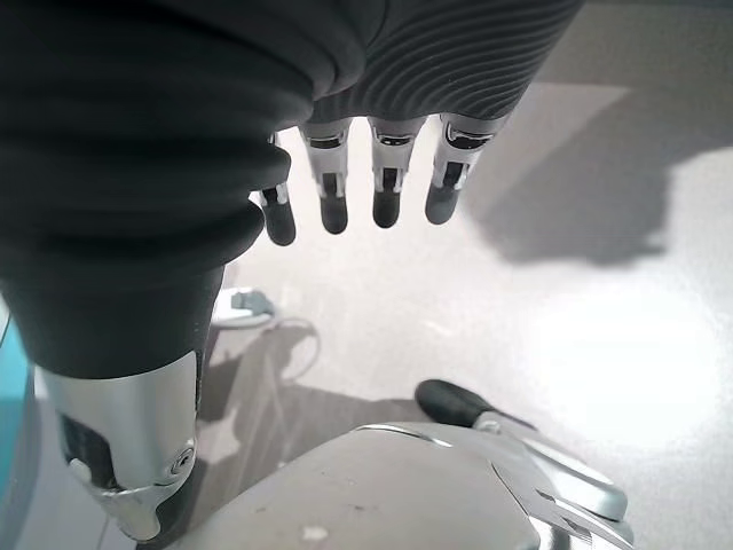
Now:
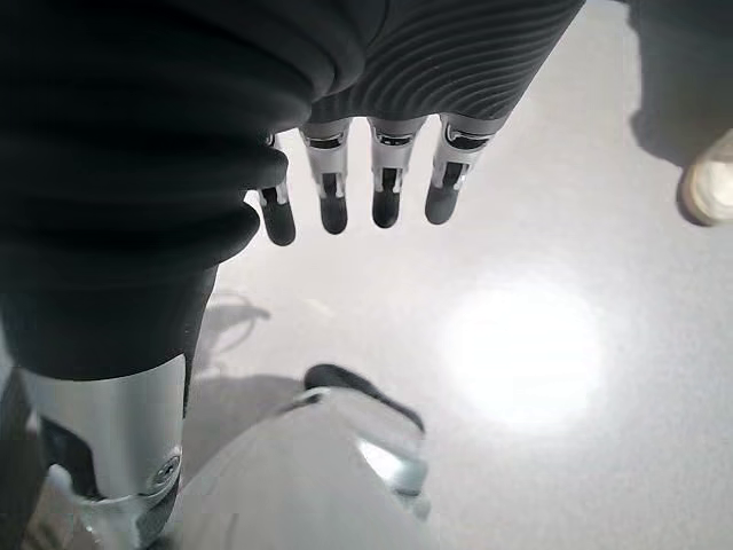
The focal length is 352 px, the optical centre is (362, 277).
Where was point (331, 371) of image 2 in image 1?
[441, 386]
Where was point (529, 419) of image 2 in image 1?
[656, 433]
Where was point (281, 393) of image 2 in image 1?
[392, 406]
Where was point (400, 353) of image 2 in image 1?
[507, 367]
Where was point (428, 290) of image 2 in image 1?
[532, 304]
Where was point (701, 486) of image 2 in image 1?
out of view
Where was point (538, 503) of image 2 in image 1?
[672, 521]
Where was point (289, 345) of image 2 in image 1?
[396, 361]
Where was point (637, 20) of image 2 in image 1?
out of view
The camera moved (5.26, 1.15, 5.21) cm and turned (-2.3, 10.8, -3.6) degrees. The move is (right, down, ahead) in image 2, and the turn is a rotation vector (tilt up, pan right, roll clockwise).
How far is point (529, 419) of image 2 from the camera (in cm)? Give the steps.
In image 1: (656, 433)
Lens distortion: small
With the camera's turn undone = (656, 433) rotated by (2.3, -10.8, 3.6) degrees = (546, 413)
Shift in x = 546 - 529 = 17 px
Pixels from centre = 546 - 362 = 184 px
Depth = (focal length * move right - pixels from centre * move ahead) / shift = (352 * 5.26 - 184 * 5.21) / 17 = (1851.52 - 958.64) / 17 = 892.88 / 17 = 52.5 cm
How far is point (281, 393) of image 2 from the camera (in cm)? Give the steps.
In image 1: (392, 406)
Lens distortion: small
With the camera's turn undone = (392, 406) rotated by (2.3, -10.8, 3.6) degrees = (318, 390)
Shift in x = 318 - 281 = 37 px
Pixels from centre = 318 - 362 = -44 px
Depth = (focal length * move right - pixels from centre * move ahead) / shift = (352 * 5.26 - (-44) * 5.21) / 37 = (1851.52 - (-229.24)) / 37 = 2080.76 / 37 = 56.2 cm
